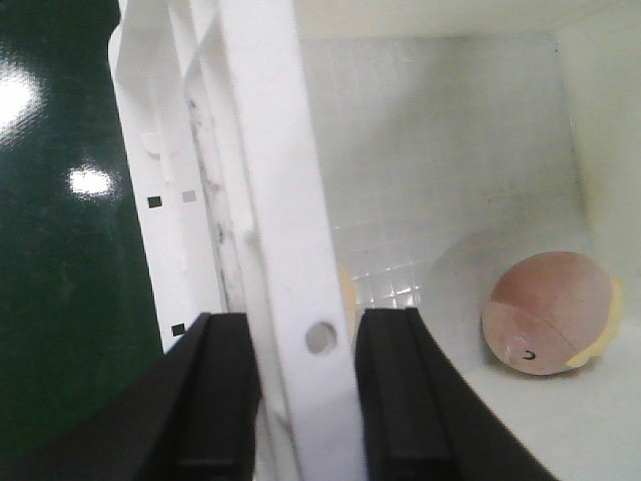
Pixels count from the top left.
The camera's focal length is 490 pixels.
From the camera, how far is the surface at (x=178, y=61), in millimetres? ~185 mm
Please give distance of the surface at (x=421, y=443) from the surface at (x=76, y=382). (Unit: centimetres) ~32 cm
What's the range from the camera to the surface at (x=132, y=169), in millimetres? ~335 mm
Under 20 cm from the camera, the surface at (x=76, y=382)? No
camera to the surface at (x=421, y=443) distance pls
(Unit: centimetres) ~7 cm
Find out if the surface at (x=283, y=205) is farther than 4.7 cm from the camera Yes
